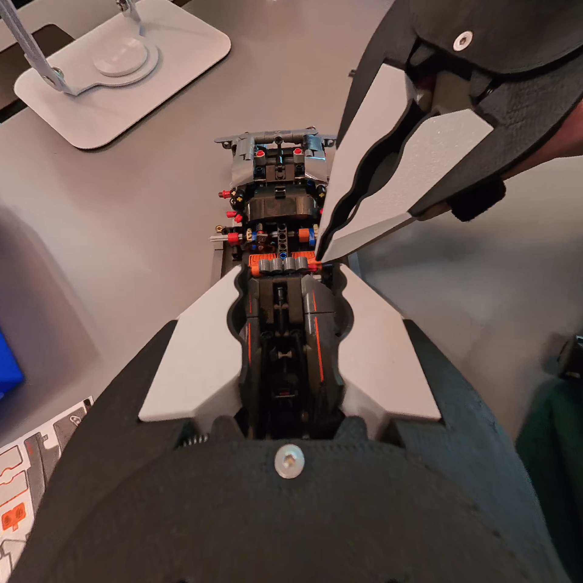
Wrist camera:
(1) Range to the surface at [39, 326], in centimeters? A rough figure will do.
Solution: 21 centimeters
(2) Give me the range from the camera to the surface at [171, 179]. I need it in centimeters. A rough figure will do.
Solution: 25 centimeters
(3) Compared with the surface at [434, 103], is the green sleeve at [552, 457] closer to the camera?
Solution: no
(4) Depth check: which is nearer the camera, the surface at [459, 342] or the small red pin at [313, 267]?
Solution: the small red pin at [313, 267]
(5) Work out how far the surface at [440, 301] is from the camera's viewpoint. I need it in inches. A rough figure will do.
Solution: 8 inches
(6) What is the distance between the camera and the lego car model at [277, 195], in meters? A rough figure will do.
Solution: 0.18 meters
